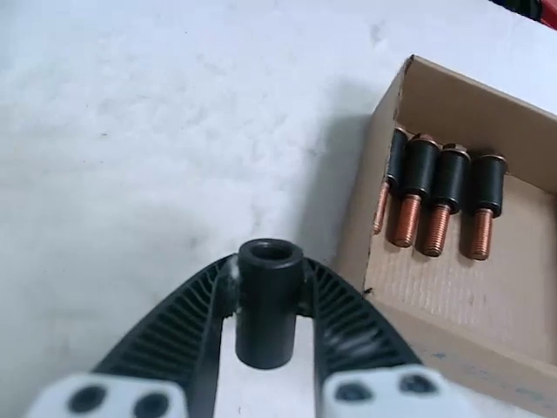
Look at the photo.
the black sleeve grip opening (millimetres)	19
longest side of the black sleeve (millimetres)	43
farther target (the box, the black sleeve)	box
